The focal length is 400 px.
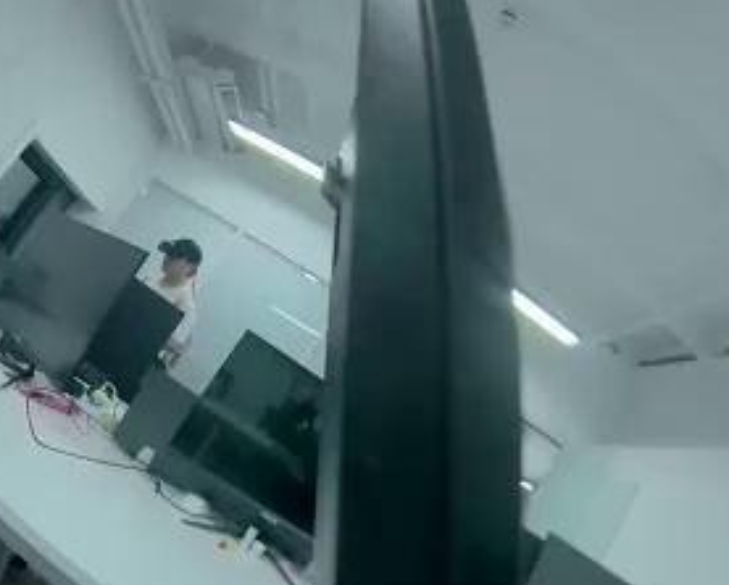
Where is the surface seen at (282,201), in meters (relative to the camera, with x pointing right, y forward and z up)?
(-0.826, 4.181, 0.957)

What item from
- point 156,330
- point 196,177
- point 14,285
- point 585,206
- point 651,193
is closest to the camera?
point 14,285

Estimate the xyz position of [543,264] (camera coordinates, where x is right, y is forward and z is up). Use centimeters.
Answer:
(171.4, 377.8, 32.2)

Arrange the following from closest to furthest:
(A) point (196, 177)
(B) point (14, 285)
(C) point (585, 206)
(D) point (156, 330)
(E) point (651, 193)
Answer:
(B) point (14, 285)
(D) point (156, 330)
(E) point (651, 193)
(C) point (585, 206)
(A) point (196, 177)

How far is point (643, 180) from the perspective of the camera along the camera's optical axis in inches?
100.45

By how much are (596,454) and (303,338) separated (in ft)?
10.161

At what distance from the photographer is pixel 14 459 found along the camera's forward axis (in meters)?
0.515

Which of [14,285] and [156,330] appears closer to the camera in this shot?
[14,285]

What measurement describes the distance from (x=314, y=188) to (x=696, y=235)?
11.254 ft

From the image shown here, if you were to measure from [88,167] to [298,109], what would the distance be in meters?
2.067

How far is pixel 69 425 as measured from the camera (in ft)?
2.789

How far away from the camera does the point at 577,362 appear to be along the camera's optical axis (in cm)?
395.1

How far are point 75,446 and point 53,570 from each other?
0.446m

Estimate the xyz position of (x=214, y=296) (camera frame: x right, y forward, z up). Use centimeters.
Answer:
(-142.8, 371.8, 0.5)

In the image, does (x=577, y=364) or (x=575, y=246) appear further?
(x=577, y=364)

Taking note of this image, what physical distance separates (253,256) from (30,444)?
11.154ft

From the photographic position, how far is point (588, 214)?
10.014ft

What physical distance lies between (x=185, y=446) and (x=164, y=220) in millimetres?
3649

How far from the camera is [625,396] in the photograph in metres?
3.714

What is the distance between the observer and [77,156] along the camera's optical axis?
3.239 m

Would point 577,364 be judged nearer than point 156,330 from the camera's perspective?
No

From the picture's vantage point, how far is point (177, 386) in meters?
1.016

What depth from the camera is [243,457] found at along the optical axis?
0.870 metres
